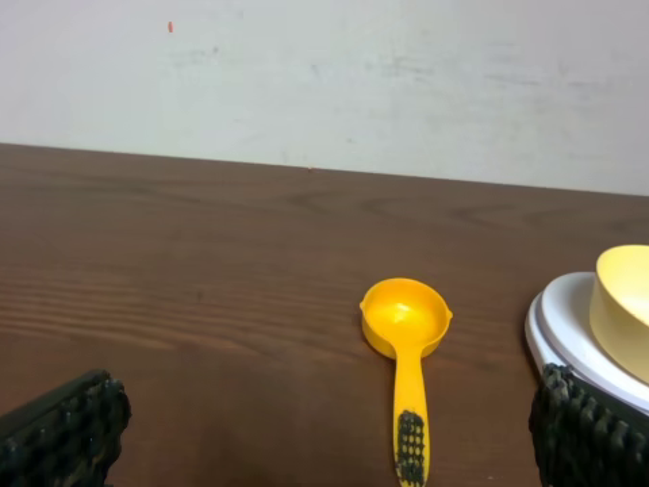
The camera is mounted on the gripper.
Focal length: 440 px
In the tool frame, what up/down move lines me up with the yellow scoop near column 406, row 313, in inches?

The up/down move of the end effector in its own frame that lines it up with the yellow scoop near column 406, row 313 is 5 in down.

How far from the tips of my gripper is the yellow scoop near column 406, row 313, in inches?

The separation between the fingertips and the yellow scoop near column 406, row 313 measures 10 in.

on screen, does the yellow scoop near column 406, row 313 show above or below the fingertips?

The yellow scoop near column 406, row 313 appears above the fingertips in the camera image.

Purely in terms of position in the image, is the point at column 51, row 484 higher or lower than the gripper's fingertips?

The point at column 51, row 484 is lower in the image.

